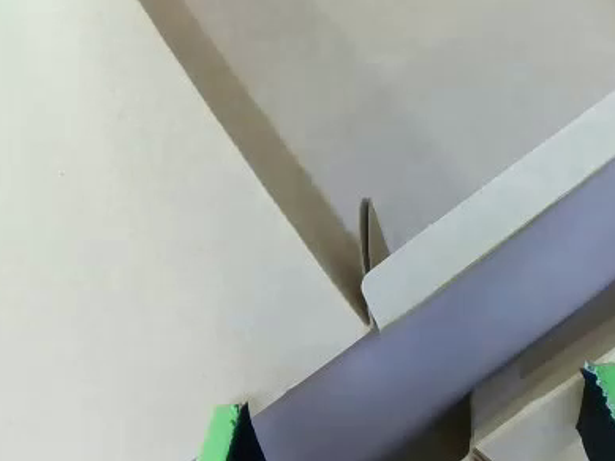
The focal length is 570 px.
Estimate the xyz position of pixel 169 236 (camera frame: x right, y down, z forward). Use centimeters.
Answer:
(-3.9, 0.1, 16.0)

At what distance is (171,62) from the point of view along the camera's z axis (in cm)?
17.0

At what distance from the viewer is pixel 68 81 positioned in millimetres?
174

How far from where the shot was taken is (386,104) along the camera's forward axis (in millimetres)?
240

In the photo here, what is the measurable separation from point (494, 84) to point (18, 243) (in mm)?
194

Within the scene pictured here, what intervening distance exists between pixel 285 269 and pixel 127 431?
0.065m

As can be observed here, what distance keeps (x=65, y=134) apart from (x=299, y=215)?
7.9 centimetres

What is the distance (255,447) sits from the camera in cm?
13.4

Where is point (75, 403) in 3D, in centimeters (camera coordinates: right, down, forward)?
(-6.9, 5.0, 15.5)

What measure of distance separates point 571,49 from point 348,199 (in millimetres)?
119

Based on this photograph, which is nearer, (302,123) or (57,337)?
(57,337)

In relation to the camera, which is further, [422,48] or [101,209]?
[422,48]

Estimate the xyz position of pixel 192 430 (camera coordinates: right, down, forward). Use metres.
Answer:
(-0.033, 0.054, 0.150)

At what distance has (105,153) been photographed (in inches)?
6.59

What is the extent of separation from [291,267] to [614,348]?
0.089 metres

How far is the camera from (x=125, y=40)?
0.174 meters

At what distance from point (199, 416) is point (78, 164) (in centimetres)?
8.4

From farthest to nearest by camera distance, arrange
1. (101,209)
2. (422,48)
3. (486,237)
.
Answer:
(422,48) → (101,209) → (486,237)

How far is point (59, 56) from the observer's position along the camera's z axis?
177 millimetres

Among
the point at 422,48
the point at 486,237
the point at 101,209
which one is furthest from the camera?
the point at 422,48

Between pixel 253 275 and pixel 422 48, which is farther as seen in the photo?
pixel 422 48

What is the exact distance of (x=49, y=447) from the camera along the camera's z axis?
0.153 meters

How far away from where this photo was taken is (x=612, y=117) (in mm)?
136
